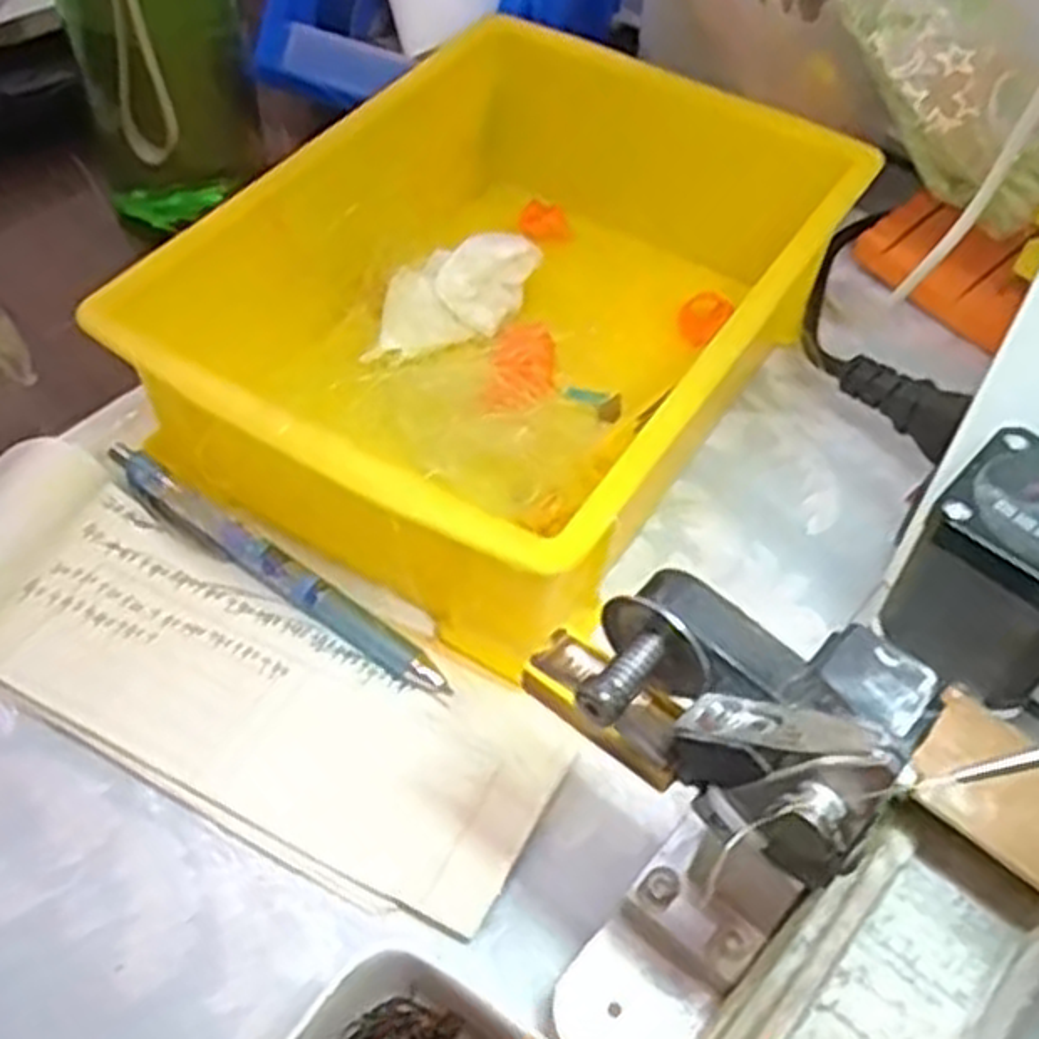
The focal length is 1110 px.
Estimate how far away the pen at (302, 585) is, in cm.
36.0
